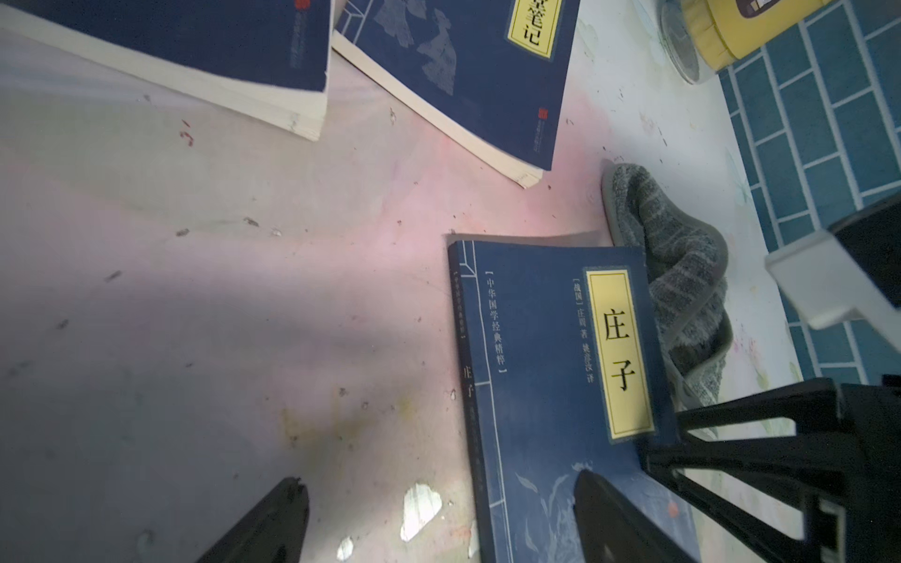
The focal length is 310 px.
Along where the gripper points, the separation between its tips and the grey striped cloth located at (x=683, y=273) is 143 mm.
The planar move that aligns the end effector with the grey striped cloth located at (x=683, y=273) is 171 mm right and 4 mm up.
